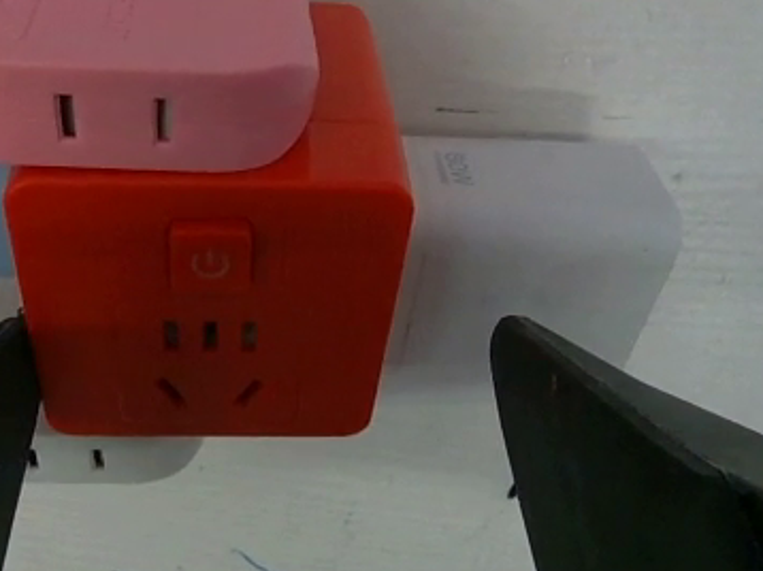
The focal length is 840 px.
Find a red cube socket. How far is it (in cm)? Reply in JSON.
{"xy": [199, 303], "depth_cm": 12.9}
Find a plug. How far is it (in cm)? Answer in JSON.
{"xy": [122, 30], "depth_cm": 11.2}
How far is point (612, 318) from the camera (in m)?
0.161
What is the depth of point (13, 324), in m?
0.139
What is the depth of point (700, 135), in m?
0.186
